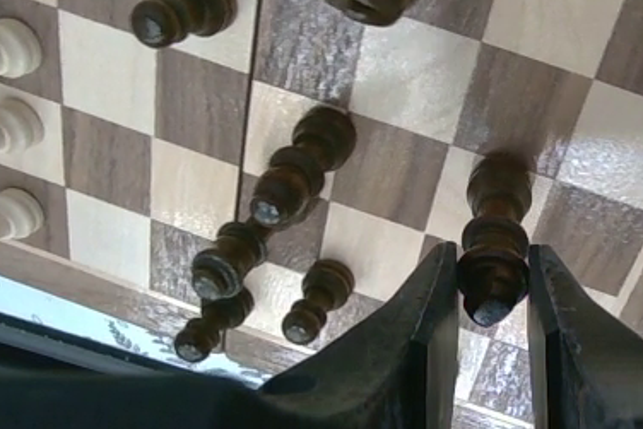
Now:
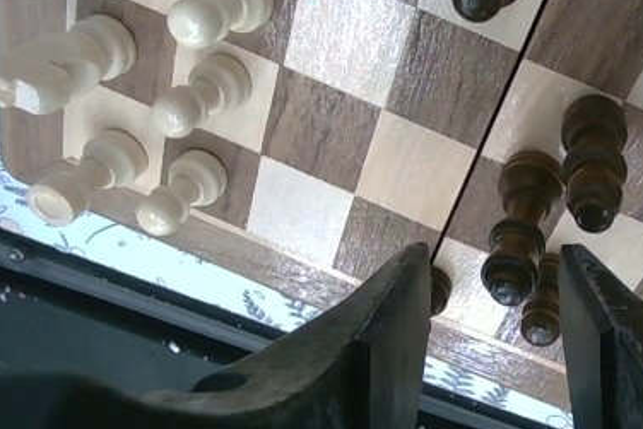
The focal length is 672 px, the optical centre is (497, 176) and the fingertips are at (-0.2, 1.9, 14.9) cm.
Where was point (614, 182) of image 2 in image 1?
[296, 182]
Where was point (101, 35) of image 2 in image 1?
out of view
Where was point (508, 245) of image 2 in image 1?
[221, 248]
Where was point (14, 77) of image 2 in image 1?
out of view
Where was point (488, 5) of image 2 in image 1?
[163, 33]
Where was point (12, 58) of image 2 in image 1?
out of view
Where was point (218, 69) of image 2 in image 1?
[1, 112]
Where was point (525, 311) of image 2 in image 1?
[289, 312]
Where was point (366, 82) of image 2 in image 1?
[134, 114]
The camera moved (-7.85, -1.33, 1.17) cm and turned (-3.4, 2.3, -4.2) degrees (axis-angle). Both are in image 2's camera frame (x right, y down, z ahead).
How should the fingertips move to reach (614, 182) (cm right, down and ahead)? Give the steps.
Match in image 1: (296, 182)
Lens distortion: small
Without the rotation = (296, 182) rotated by (3.4, -2.3, 4.2) degrees = (267, 126)
Shift in x = 267 - 614 = -347 px
Pixels from centre = 267 - 497 = -230 px
Depth = (focal length * move right - pixels from centre * move ahead) / shift = (672 * (-7.85) - (-230) * 1.17) / (-347) = (-5275.2 - (-269.1)) / (-347) = -5006.1 / (-347) = 14.4 cm
Right of the camera = (x - centre x) * depth / focal length = (614 - 497) * 14.4 / 672 = 2.5 cm
Down from the camera = (y - centre y) * depth / focal length = (182 - 176) * 14.4 / 672 = 0.1 cm
Offset = (right, down, depth) - fingertips = (2.5, 0.1, 14.4) - (-0.2, 1.9, 14.9) = (2.7, -1.8, -0.5) cm
If I closed now, would that point be between the fingertips? maybe
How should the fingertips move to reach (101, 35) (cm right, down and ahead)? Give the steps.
Match in image 1: out of view, so can't triangulate
Depth by eye ~ 17.7 cm
Right of the camera ~ -10.6 cm
Down from the camera ~ -3.8 cm
Offset = (right, down, depth) - fingertips = (-10.6, -3.8, 17.7) - (-0.2, 1.9, 14.9) = (-10.4, -5.7, 2.8) cm
If I closed now, would that point be between the fingertips? no
